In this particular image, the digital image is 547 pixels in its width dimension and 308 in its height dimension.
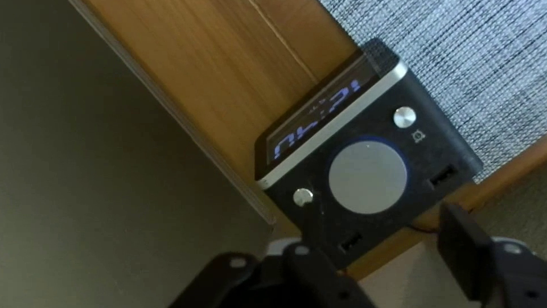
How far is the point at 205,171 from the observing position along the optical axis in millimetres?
773

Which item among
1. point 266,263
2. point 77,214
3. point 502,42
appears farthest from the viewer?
point 77,214

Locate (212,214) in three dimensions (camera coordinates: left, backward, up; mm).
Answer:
(102, -711, -103)

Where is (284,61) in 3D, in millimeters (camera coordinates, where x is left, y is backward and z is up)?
(-7, -265, 58)

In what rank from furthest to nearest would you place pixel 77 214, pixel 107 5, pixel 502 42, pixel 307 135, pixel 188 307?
pixel 77 214
pixel 107 5
pixel 502 42
pixel 307 135
pixel 188 307

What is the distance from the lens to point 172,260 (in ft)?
1.855

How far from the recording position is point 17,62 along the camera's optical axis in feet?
1.793

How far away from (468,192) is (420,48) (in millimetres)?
100

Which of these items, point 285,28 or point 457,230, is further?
point 285,28

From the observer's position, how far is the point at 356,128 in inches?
7.98

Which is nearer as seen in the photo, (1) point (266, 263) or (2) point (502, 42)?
(1) point (266, 263)

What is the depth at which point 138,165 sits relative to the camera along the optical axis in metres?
0.624

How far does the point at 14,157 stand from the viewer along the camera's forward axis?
1.508ft

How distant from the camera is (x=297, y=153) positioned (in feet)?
0.695

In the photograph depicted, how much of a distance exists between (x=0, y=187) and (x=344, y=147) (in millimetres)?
374

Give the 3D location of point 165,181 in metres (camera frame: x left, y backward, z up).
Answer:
(0.165, -0.658, -0.044)

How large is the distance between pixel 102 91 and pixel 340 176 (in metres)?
0.544

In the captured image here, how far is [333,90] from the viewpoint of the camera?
0.779ft

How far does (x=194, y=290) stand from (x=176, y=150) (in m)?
0.643

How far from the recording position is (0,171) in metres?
0.437

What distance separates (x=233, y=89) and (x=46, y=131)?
1.120 ft

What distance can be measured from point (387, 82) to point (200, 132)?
139 millimetres

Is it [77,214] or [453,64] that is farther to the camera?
[77,214]
